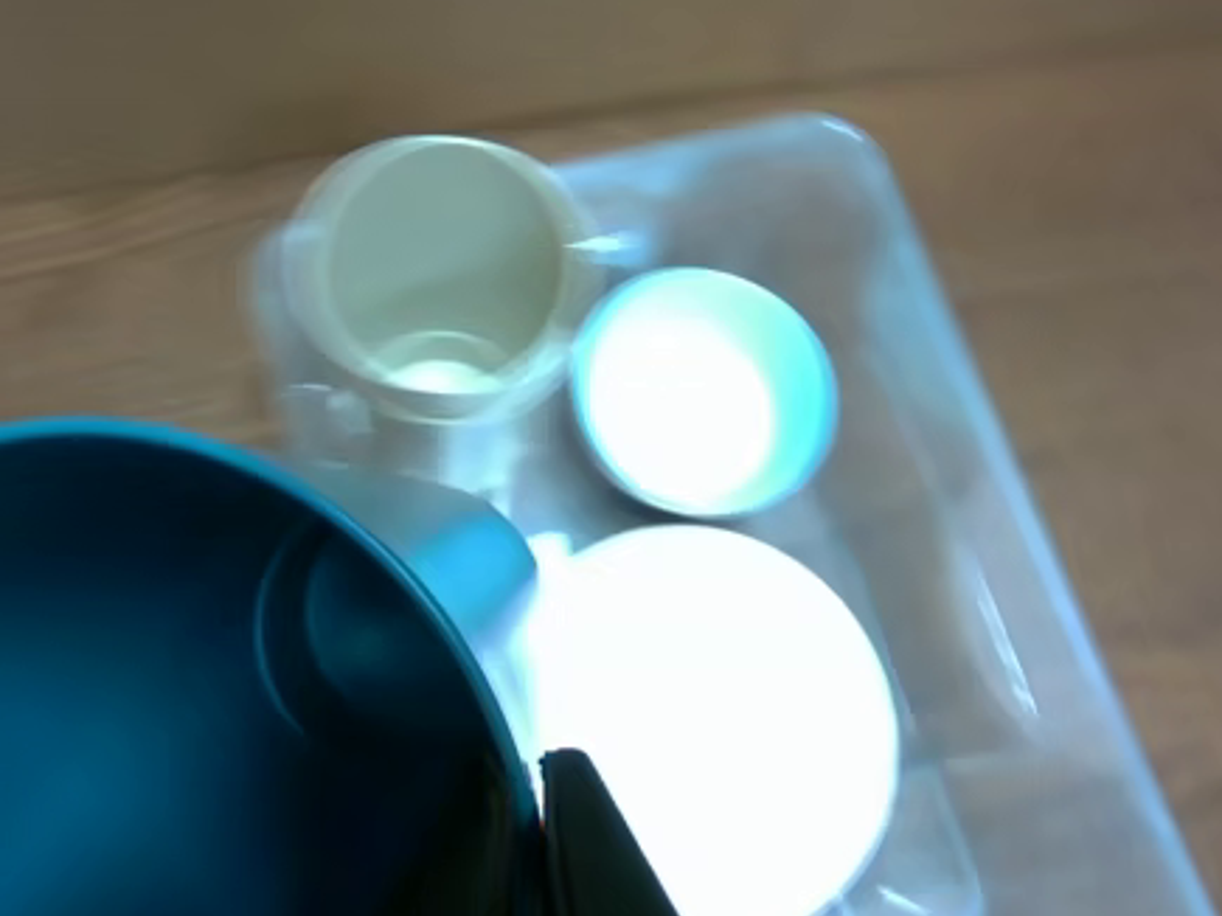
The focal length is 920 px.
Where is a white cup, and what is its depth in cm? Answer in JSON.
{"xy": [445, 276], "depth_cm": 40.0}
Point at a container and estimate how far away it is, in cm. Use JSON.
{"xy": [1029, 866], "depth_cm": 41.8}
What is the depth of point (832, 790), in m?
0.430
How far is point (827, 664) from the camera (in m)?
0.442
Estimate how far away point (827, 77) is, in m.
0.565
